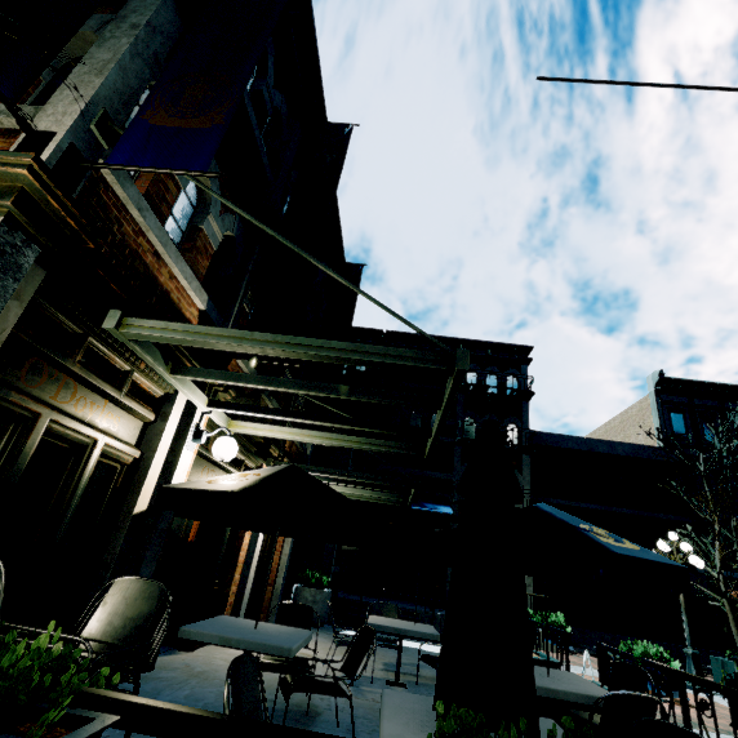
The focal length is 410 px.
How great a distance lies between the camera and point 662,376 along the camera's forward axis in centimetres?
2278

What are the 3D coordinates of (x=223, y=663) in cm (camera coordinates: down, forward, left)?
(436, 619, 214)

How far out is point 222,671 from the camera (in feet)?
19.0

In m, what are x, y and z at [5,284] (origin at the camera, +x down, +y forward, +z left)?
(-0.53, 2.61, 2.27)

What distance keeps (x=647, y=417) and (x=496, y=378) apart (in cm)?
1196

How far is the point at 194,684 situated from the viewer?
5.11 m

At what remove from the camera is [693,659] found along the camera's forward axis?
10374 mm

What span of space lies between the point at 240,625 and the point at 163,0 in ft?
20.2

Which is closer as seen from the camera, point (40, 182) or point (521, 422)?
point (40, 182)

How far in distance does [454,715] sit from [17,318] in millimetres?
3450

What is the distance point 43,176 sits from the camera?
2563mm

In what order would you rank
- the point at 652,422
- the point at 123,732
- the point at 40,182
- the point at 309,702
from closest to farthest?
the point at 40,182 → the point at 123,732 → the point at 309,702 → the point at 652,422

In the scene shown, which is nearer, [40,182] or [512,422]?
[40,182]

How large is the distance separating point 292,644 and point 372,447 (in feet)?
8.15

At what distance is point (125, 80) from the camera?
3.37m

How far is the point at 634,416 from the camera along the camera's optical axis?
26.5m

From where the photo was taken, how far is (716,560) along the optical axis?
1219 centimetres

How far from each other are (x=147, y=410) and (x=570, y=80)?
5.26 meters

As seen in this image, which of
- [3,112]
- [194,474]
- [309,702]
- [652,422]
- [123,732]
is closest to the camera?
[3,112]

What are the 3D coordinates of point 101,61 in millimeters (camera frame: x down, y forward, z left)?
(-2432, 3267, 2113)

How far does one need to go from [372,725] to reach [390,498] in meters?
5.11

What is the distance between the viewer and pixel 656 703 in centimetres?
336
